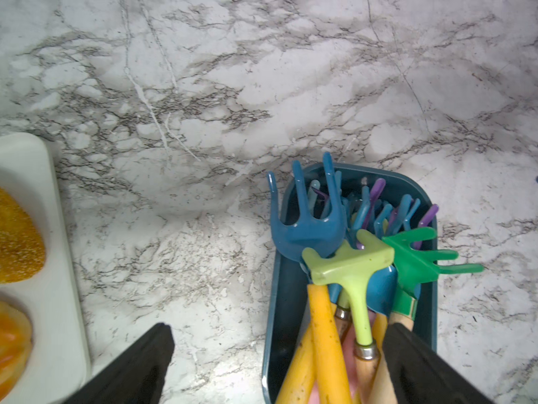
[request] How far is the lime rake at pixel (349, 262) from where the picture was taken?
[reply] 18.3 cm
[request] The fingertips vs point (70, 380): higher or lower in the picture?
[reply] Higher
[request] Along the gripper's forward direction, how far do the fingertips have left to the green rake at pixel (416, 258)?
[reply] 9.1 cm
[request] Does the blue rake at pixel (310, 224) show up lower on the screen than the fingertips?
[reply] No
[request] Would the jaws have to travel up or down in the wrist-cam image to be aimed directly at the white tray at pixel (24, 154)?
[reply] Up
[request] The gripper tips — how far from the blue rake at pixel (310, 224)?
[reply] 12.4 cm
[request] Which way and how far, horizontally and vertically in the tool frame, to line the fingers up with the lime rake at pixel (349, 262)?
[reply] Right by 6.1 cm, down by 3.3 cm
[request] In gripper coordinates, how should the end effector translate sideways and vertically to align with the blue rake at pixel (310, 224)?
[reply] Right by 3.5 cm, down by 2.1 cm
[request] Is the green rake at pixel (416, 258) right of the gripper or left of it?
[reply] Right
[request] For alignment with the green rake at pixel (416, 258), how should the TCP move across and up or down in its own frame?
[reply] Right by 12.2 cm, down by 3.7 cm
